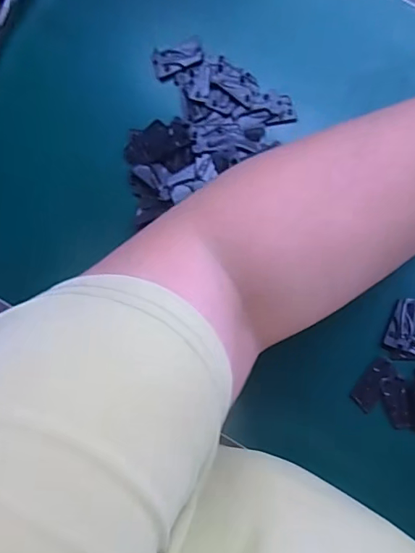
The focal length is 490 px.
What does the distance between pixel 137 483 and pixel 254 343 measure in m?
0.11

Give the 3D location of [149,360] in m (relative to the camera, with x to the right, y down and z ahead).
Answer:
(-0.019, 0.029, 0.160)

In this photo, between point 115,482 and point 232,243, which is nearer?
point 115,482

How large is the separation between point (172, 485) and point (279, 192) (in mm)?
125

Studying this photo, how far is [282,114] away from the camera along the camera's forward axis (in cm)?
33.3

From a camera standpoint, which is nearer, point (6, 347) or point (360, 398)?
point (6, 347)

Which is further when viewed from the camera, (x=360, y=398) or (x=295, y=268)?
(x=360, y=398)

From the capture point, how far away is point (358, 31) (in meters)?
0.34

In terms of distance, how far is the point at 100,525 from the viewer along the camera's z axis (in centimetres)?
12.4

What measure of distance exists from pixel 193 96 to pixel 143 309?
0.21 meters

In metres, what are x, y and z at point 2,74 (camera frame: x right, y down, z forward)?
(-0.139, -0.135, 0.378)

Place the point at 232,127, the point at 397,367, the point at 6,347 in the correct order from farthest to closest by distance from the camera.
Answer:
the point at 232,127 > the point at 397,367 > the point at 6,347

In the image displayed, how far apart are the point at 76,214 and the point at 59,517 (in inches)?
11.97

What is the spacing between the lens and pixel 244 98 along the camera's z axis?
0.34 meters

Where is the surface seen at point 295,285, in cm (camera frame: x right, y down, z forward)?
(4.0, 0.5, 21.7)

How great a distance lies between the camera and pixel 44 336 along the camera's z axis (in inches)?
6.60

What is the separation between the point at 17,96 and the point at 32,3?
6.4 centimetres

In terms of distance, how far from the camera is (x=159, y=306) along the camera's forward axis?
0.587ft

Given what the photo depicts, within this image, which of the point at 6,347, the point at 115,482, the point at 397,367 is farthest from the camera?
the point at 397,367

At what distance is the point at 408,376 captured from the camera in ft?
0.96

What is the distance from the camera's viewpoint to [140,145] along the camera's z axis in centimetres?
34.4

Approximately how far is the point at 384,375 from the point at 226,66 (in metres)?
0.23

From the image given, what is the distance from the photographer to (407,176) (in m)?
0.21
